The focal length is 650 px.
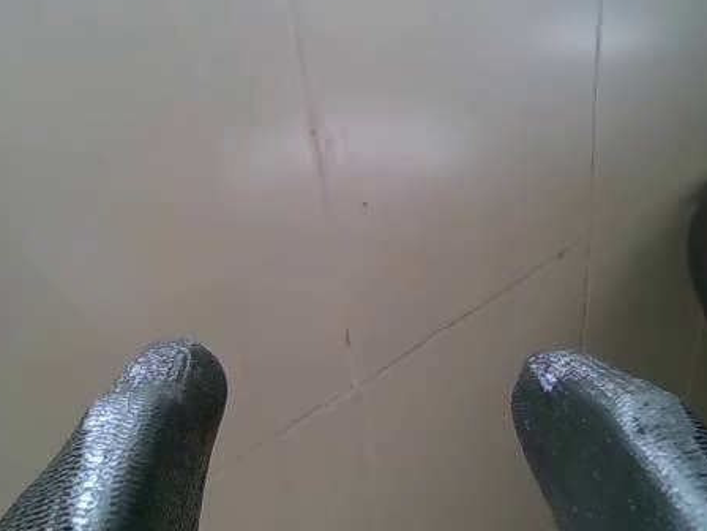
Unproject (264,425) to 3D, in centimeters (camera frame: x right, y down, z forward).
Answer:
(-4.5, 8.0, 31.6)

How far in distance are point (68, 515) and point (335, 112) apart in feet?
0.81

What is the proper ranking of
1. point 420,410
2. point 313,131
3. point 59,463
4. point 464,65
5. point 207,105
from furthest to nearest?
point 420,410 → point 464,65 → point 313,131 → point 207,105 → point 59,463

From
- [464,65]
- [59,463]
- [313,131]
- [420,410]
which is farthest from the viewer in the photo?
[420,410]

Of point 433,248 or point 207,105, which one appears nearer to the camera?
point 207,105

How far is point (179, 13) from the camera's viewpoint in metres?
0.23

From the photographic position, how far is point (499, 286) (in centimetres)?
40.8

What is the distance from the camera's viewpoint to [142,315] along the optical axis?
0.834ft

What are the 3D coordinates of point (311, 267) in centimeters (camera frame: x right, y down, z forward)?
(-2.0, 0.1, 30.5)

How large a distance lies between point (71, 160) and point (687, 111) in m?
0.44

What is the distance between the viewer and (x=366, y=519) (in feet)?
1.30

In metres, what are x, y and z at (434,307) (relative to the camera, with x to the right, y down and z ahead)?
(0.047, 0.024, 0.373)

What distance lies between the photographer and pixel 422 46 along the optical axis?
0.31m

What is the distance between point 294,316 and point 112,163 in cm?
11.5

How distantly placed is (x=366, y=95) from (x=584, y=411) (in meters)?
0.23

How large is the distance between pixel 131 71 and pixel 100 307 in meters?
0.09

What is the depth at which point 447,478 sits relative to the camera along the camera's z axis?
441 mm

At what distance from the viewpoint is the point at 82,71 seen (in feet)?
0.70

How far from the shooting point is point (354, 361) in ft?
1.13

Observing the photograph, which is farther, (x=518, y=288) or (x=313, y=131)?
(x=518, y=288)

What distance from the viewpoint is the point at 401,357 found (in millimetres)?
369

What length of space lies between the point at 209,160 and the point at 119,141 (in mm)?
36

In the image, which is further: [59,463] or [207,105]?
[207,105]
